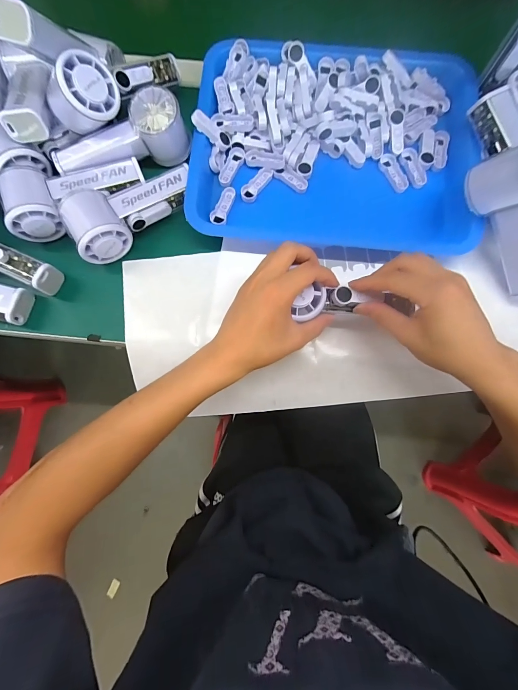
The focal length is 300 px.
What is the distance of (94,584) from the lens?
944 mm

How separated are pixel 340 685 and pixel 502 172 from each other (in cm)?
43.4

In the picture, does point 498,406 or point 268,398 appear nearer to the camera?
point 498,406

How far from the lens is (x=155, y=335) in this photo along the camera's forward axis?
13.77 inches

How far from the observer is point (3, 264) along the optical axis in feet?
1.05

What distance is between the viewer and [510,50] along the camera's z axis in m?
0.33

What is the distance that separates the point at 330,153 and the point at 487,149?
0.563ft

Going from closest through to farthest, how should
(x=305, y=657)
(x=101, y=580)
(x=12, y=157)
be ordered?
(x=305, y=657), (x=12, y=157), (x=101, y=580)

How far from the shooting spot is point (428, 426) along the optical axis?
3.395ft

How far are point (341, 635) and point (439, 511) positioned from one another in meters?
1.02

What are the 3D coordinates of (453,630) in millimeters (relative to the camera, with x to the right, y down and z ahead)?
(172, 252, 269)

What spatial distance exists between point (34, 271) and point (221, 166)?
24.3cm

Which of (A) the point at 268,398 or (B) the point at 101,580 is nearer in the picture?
(A) the point at 268,398

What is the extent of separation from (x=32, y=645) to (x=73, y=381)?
1.17 m

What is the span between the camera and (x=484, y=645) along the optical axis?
0.25m

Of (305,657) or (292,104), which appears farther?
(292,104)

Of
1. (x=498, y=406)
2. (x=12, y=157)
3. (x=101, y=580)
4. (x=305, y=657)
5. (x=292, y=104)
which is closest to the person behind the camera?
(x=305, y=657)

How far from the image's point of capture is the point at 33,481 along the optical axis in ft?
0.83

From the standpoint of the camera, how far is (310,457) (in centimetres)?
44.1

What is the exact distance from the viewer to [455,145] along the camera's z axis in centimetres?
36.8

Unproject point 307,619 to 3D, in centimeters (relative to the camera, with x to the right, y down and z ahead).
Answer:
(3.9, 22.2, 24.6)

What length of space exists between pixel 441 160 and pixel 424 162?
24 millimetres

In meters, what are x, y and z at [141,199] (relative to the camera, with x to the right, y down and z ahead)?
(-0.130, -0.161, 0.336)
